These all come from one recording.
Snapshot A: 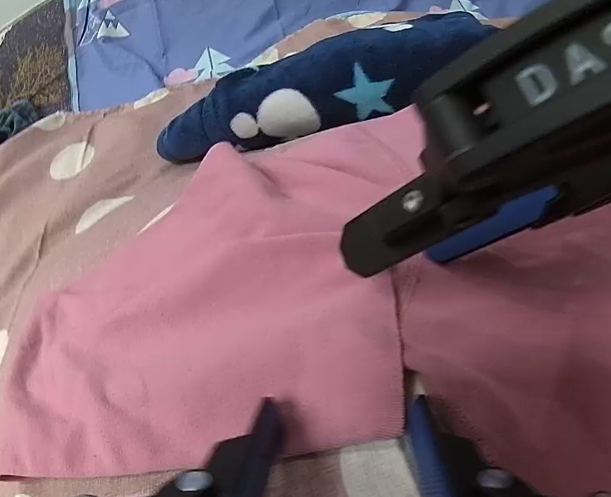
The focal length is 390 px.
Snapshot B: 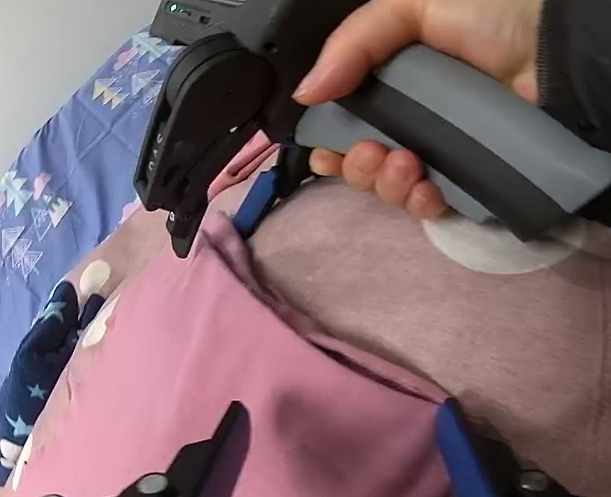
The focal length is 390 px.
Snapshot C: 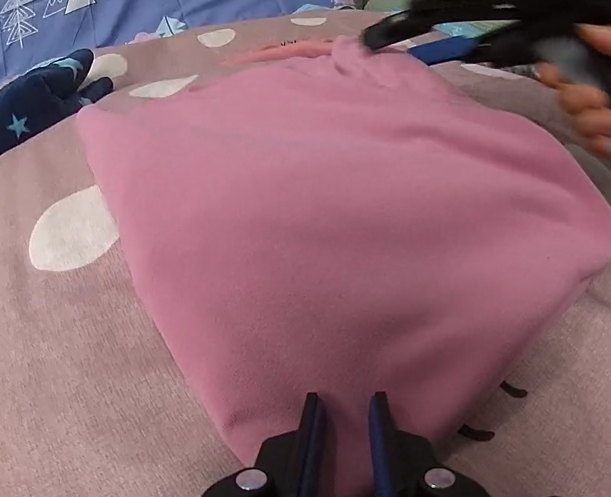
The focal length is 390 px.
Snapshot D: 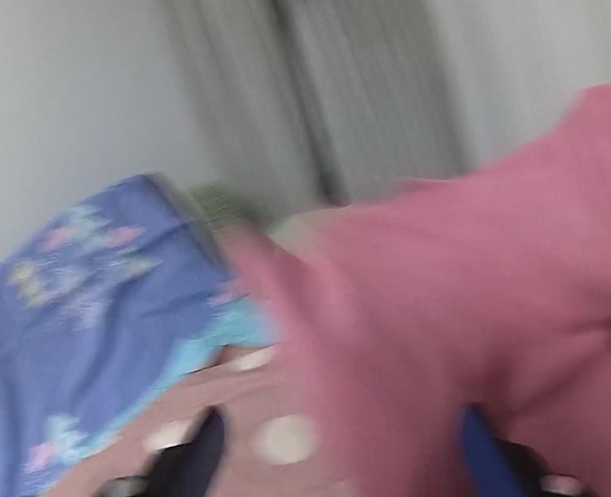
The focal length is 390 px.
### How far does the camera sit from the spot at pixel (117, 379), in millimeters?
735 mm

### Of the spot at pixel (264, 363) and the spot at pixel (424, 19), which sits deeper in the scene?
The spot at pixel (424, 19)

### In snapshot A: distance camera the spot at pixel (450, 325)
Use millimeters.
134 mm

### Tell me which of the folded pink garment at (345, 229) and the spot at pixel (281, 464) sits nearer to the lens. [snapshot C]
The spot at pixel (281, 464)

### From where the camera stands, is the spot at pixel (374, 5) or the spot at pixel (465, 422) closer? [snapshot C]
The spot at pixel (465, 422)

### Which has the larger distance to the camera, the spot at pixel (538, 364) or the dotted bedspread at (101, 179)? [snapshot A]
The dotted bedspread at (101, 179)

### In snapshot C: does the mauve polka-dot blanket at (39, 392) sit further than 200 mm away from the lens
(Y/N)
N

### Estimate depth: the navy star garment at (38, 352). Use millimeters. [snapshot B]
387 mm

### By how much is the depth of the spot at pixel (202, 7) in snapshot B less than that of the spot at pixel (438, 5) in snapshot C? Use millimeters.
38 mm

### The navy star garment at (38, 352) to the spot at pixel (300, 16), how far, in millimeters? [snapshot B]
472 mm

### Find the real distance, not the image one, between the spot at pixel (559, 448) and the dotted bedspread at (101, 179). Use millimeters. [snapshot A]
480 mm

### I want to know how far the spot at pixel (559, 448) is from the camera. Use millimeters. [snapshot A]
90 mm

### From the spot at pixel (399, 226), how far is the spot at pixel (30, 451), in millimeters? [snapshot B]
407 mm

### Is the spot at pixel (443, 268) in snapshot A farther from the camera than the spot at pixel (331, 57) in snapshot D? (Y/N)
N

